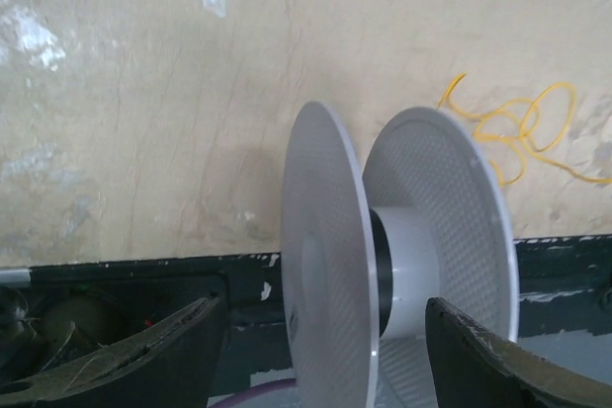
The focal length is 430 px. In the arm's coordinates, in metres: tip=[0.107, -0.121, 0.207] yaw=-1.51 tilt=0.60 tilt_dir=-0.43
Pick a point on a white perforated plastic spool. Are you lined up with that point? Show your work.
White perforated plastic spool: pixel (328, 271)
Where the gripper would land if it went straight down: (253, 193)
Gap right in the picture ~ 0.017 m
Gap up in the picture ~ -0.009 m
Picture right, in the arm's axes = (cos(yaw), sin(yaw)) = (cos(-1.51), sin(-1.51)) = (0.061, -0.998)
Picture up, in the arm's axes = (-sin(yaw), cos(yaw)) = (0.998, 0.061)
Move = gap right * picture right + gap up * picture up = 0.017 * (0.061, -0.998) + (-0.009) * (0.998, 0.061) = (-0.008, -0.018) m
Goal = tip + move = (0.107, -0.121) + (-0.008, -0.018) = (0.099, -0.139) m
Distance to move = sqrt((-0.008)**2 + (-0.018)**2) = 0.01970 m
Lined up (within 0.02 m)? 0.01970 < 0.02, so yes
